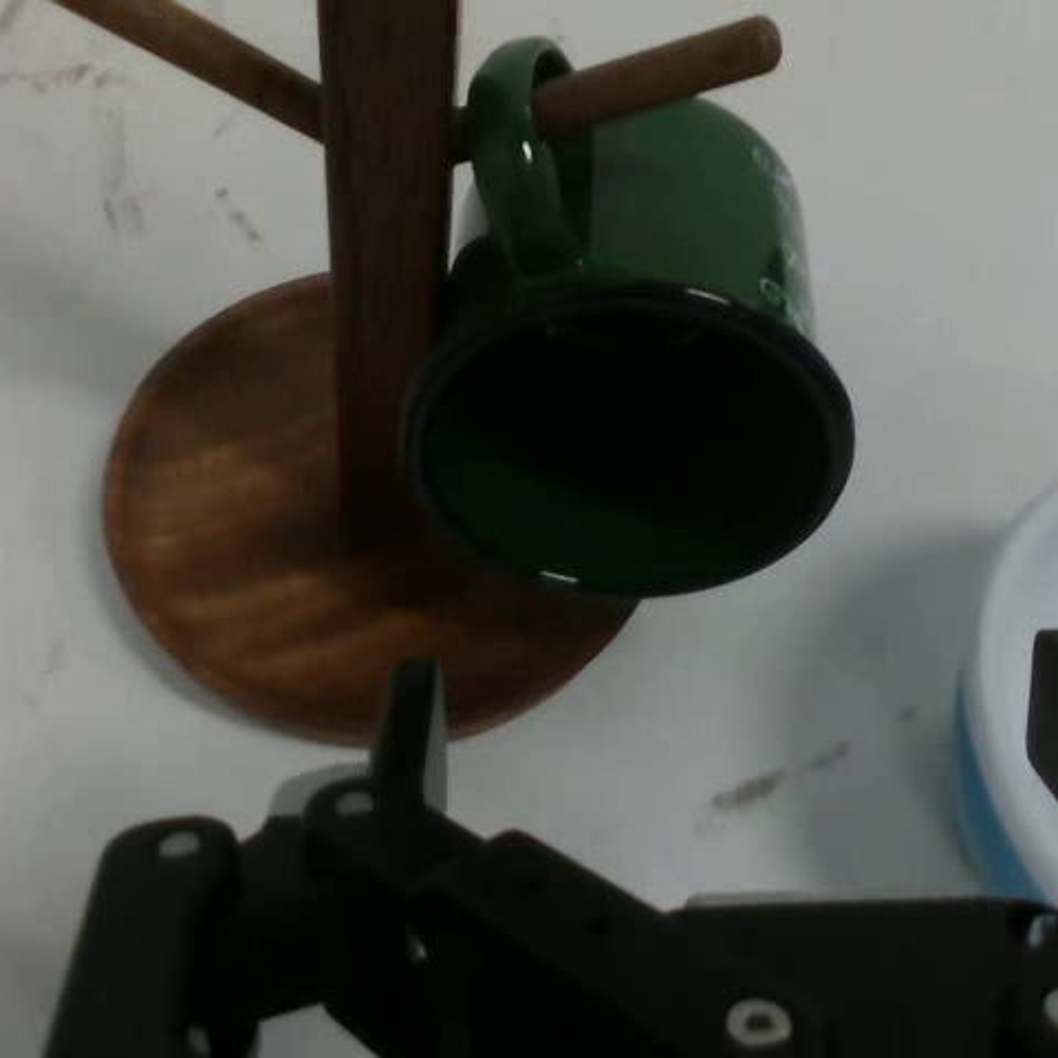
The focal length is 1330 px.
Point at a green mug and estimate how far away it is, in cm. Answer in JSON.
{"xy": [631, 424], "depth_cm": 32.3}
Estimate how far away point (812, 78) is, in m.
0.474
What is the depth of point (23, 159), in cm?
41.3
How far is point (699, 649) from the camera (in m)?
0.353
